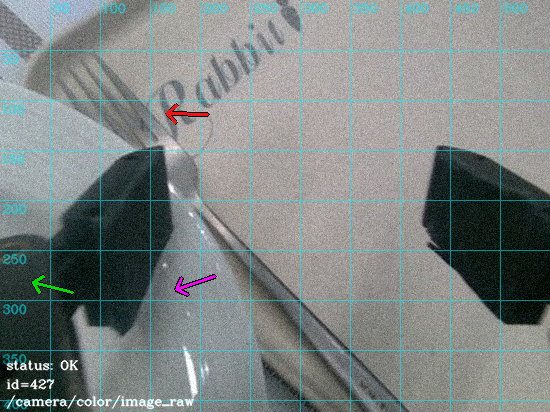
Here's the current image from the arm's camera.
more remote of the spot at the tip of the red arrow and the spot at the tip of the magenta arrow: The spot at the tip of the red arrow
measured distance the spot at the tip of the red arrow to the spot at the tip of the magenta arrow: 7.9 cm
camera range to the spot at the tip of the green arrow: 6.2 cm
